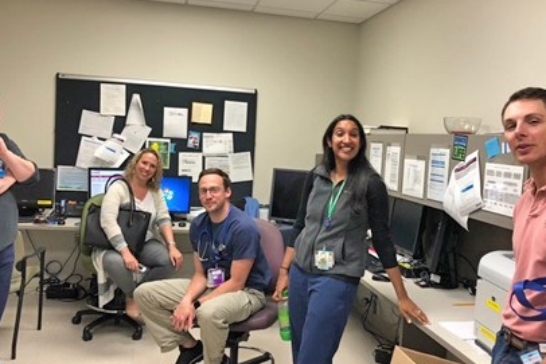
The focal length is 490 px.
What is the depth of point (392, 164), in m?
3.059
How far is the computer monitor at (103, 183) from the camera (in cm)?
399.2
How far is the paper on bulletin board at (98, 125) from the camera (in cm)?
421.9
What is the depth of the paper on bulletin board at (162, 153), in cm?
435.9
